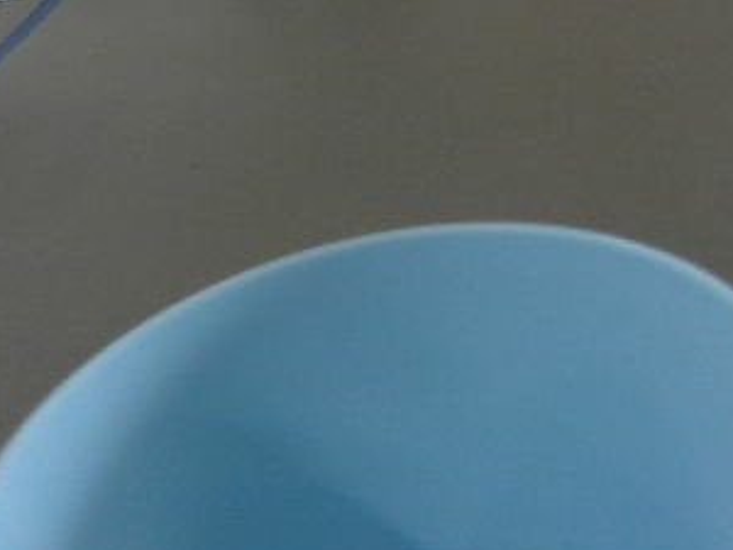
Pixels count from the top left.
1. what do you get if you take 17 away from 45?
28
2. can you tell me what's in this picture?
it's a close-up of a smooth, rounded light blue object that looks like the inside of a bowl or cup, against a plain grey-brown surface.
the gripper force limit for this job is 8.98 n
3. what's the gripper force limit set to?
8.98 n
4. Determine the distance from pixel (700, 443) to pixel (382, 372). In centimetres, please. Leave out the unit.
4
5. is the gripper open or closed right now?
can't tell, no gripper is clearly visible
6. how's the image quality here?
it's fairly dim and a bit soft and blurry.
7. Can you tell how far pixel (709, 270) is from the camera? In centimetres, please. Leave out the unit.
27
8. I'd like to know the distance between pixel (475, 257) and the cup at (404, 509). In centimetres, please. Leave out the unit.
4
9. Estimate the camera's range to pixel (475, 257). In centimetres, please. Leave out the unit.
13
